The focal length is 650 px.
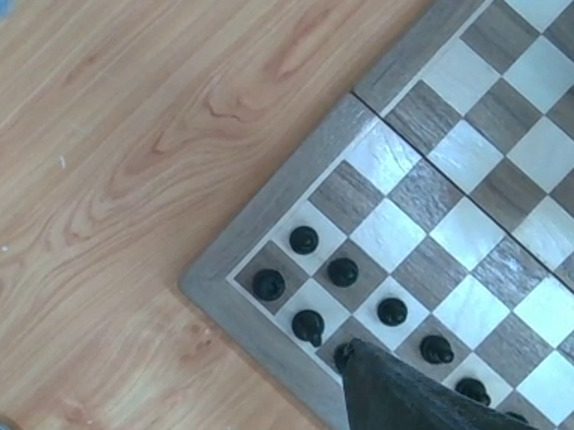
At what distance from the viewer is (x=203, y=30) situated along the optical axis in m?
0.394

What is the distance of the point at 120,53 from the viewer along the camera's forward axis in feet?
1.277

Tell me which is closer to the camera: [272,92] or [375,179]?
[375,179]

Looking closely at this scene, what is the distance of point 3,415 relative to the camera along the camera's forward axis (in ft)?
1.220

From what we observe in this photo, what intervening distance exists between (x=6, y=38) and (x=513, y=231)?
31.4 cm

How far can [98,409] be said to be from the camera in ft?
1.237

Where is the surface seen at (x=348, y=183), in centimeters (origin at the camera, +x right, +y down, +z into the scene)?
(3.2, -1.6, 37.0)

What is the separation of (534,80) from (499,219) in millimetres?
76

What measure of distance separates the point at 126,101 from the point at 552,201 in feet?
0.802

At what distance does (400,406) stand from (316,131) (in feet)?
0.874

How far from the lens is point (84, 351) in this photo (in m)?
0.378

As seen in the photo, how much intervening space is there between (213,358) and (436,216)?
150mm

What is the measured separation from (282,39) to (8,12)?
0.166 meters

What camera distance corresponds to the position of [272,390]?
386 millimetres

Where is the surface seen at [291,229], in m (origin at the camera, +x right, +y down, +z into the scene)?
(0.001, 0.009, 0.366)

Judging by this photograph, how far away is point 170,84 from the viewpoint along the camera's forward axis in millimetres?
391

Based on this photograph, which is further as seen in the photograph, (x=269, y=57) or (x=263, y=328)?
(x=269, y=57)

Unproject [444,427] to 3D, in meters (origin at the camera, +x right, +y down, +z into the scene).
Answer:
(0.023, 0.032, 0.099)

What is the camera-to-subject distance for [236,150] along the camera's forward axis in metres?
0.392

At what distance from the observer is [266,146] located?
393 mm
